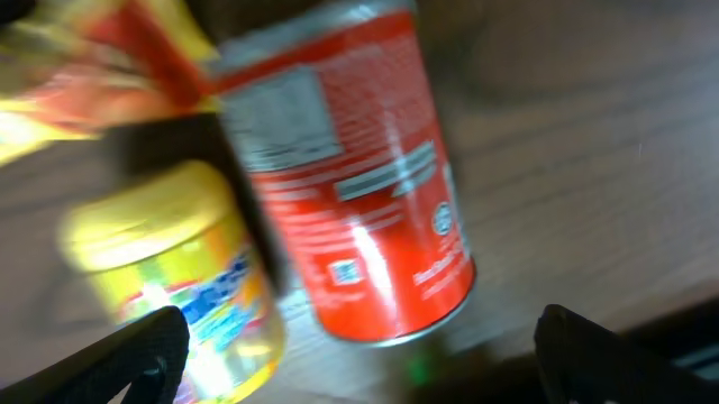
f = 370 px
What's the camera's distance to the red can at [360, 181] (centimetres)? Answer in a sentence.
The camera sees the red can at [360, 181] at a depth of 10.2 centimetres.

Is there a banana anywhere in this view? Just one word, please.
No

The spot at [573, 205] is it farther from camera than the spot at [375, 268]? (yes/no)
yes

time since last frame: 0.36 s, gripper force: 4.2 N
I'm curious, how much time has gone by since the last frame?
It has been 0.36 s since the last frame.

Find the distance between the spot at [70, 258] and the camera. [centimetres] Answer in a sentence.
The photo places the spot at [70, 258] at a depth of 17.3 centimetres.

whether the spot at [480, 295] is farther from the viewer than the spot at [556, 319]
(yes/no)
yes

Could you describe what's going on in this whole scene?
A red can lies on a dark wood-grain surface beside a yellow container with a colorful label, with a shiny yellow and red package at the upper left. Two black gripper fingers reach in from the bottom corners, and the view is rather blurry.

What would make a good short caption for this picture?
Packaged goods on a wooden surface

